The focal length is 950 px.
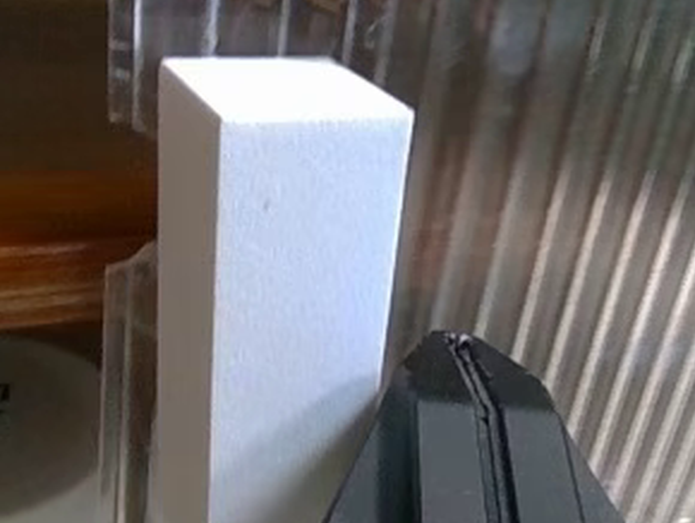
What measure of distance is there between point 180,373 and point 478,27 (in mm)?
52

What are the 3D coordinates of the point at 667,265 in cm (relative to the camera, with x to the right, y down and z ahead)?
(4.9, 0.1, 14.3)

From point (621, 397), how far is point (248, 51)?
3.44 inches

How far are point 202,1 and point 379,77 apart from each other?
0.020 meters

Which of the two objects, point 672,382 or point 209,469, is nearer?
point 209,469

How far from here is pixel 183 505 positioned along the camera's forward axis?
89 millimetres

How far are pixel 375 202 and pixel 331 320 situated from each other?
1.1 cm

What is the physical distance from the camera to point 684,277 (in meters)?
0.146

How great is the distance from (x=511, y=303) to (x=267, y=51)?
5.3 centimetres

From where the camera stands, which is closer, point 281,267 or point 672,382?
point 281,267

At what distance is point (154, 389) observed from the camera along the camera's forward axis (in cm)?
10.7

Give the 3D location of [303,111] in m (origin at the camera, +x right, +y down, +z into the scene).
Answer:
(-0.004, -0.012, 0.078)

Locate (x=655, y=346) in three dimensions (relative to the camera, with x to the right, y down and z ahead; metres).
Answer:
(0.049, 0.014, 0.149)

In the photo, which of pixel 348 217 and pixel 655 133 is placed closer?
pixel 348 217

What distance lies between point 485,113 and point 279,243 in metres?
0.045

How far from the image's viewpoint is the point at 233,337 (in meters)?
0.080

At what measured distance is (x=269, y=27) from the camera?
96 millimetres

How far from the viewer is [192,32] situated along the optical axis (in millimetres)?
96

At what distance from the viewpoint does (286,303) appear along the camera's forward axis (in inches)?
3.19

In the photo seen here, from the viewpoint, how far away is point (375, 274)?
8.3 cm

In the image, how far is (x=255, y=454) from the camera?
0.084 metres
